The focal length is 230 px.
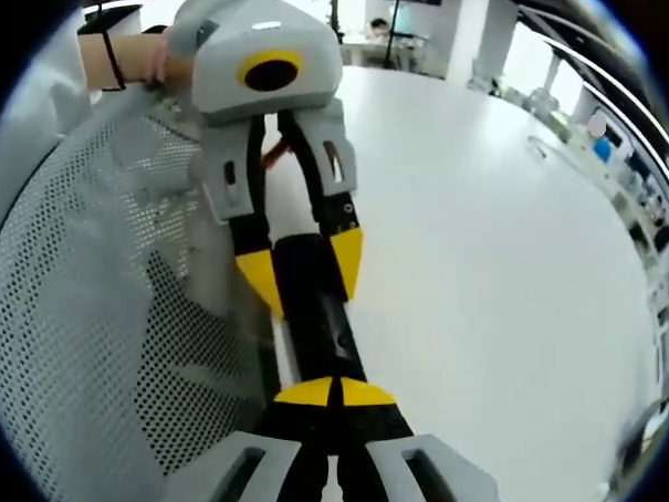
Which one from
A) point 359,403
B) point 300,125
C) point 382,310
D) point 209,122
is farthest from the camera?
point 382,310

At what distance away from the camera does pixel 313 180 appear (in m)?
0.137

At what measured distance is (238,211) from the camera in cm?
12.4

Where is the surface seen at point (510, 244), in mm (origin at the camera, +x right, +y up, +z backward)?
(185, 9, -195)

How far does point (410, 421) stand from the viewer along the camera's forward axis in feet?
0.370

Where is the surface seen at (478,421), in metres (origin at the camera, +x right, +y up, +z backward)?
(0.102, -0.119, -0.108)

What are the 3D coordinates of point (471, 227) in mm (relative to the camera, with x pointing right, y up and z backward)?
(136, 25, -204)

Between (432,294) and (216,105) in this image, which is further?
(432,294)

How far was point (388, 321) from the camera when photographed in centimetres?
15.1

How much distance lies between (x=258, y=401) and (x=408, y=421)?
4.07 inches

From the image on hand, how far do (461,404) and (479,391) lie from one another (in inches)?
0.69

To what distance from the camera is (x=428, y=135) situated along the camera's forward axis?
30.4 cm

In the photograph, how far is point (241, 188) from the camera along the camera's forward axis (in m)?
0.122

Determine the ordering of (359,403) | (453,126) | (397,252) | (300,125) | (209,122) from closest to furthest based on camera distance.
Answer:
(359,403)
(209,122)
(300,125)
(397,252)
(453,126)

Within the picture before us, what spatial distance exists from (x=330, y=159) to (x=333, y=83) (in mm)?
47

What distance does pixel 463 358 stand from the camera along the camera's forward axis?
135 millimetres

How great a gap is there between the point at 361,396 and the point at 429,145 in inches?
12.46

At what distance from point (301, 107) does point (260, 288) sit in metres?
0.109

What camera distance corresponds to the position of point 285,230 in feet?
0.605

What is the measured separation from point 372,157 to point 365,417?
0.253 metres

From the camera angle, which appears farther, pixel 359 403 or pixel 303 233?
pixel 303 233

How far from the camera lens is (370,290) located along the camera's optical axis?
16.3 cm

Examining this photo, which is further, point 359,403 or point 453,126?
point 453,126
